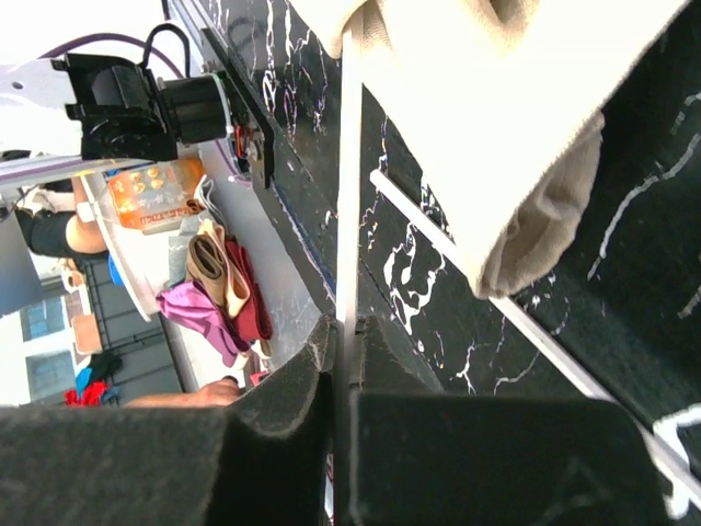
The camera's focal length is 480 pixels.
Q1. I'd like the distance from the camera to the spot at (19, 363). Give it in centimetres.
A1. The spot at (19, 363) sits about 266.3 cm away.

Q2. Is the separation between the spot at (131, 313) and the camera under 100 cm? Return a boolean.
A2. False

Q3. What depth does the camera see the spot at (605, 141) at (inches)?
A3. Maybe 5.1 in.

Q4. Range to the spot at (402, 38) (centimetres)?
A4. It's roughly 13.5 cm from the lens.

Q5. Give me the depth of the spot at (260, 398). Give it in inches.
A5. Somewhere near 3.2 in.

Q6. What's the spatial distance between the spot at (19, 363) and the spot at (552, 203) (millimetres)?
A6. roughly 3197 mm

